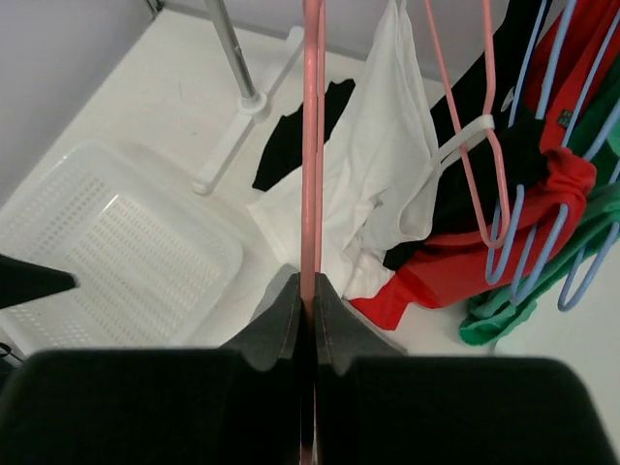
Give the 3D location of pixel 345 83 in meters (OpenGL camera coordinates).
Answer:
(0.060, 0.267, -0.655)

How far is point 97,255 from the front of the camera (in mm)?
604

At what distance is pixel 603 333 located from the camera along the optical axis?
1.551ft

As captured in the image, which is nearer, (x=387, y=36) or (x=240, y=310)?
(x=387, y=36)

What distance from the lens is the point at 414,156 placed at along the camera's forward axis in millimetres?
364

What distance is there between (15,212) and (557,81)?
2.287 feet

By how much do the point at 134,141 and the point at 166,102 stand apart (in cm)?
9.9

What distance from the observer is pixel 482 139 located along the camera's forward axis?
0.24 meters

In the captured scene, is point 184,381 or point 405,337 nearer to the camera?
point 184,381

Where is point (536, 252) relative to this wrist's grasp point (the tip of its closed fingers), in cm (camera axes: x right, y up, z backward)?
(14.0, 0.8, -8.2)

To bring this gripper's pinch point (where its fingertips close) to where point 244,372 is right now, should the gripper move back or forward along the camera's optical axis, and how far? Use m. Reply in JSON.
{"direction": "back", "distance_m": 0.109}

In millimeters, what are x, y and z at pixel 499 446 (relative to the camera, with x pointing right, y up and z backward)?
(14, -16, -29)

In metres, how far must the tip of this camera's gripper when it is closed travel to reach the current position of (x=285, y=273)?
0.41

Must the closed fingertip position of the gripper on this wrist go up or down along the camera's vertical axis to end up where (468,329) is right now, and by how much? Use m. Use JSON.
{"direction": "down", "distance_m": 0.090}

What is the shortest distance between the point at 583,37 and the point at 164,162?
1.977 ft

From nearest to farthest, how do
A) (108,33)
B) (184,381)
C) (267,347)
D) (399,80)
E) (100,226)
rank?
(184,381) < (267,347) < (399,80) < (100,226) < (108,33)

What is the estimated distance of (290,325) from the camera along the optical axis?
0.09 meters

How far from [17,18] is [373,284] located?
0.74 metres

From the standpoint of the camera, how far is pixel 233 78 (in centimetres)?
71.3

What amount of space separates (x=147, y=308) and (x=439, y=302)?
41.3 centimetres

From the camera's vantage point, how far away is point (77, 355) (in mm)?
34

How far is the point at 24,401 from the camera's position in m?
0.03

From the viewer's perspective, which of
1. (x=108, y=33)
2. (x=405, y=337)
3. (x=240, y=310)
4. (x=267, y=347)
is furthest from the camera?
(x=108, y=33)

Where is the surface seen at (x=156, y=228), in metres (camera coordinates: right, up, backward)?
(-0.250, 0.015, -0.608)

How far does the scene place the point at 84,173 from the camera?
58.7 centimetres

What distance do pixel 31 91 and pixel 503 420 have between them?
0.91 metres
